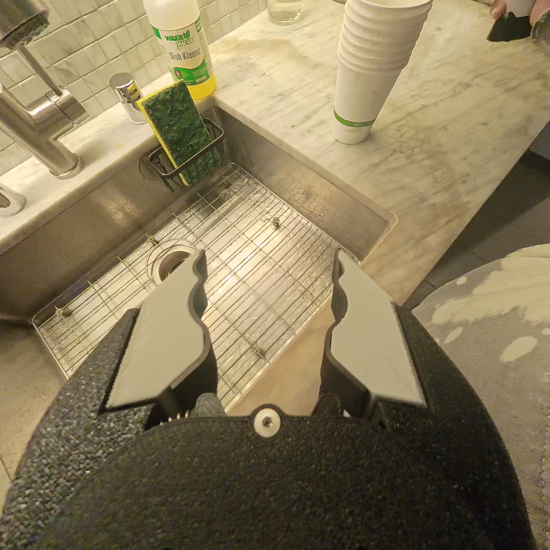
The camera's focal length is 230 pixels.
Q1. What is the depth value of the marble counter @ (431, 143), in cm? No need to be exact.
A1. That's 38 cm.

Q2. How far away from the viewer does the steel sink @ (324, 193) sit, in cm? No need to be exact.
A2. Depth: 43 cm.

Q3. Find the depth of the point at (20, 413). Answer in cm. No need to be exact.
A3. It's about 33 cm away.

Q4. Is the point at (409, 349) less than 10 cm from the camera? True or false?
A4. True.

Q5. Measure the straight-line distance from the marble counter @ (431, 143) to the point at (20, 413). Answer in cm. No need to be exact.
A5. About 75 cm apart.

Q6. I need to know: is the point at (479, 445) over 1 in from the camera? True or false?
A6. True.

